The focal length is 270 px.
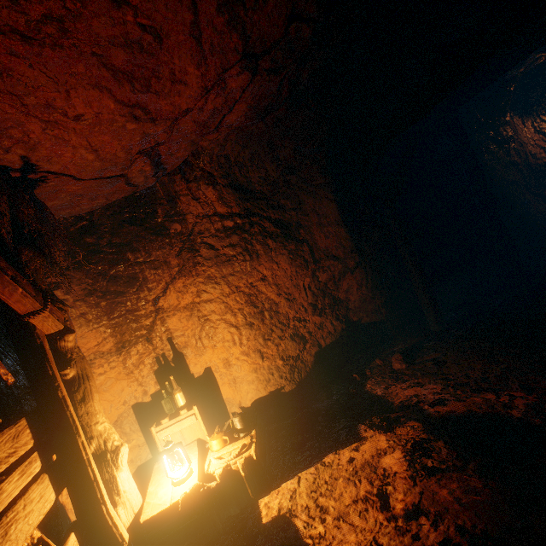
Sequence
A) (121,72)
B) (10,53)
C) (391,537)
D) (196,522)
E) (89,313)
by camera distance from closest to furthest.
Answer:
1. (10,53)
2. (391,537)
3. (121,72)
4. (196,522)
5. (89,313)

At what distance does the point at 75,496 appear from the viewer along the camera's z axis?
2412mm

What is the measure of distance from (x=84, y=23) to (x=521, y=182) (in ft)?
32.3

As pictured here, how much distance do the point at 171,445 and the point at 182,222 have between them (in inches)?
133

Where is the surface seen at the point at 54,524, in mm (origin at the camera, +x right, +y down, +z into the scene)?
(-1783, 2047, 2225)

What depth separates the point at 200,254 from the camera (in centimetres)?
480

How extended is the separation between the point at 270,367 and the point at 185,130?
3897mm

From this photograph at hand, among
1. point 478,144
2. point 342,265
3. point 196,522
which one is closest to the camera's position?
point 196,522

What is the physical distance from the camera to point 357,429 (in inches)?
135

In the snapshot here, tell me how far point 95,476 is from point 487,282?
7.71m

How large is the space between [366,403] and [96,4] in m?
5.23

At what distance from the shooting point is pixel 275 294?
5180 millimetres

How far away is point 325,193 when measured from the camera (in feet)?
17.2

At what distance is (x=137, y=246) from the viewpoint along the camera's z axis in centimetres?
478

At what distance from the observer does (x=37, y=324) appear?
8.32ft

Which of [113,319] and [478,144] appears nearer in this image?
[113,319]

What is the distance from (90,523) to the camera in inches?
94.8

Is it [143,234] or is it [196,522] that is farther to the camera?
[143,234]

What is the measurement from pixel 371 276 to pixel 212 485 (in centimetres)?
464

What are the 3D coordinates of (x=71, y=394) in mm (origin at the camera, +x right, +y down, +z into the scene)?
(-2066, 1245, 2795)

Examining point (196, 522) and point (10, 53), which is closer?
point (10, 53)

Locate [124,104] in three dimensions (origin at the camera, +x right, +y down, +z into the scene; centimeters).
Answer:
(-148, -168, 272)

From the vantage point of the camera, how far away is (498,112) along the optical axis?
23.0 ft
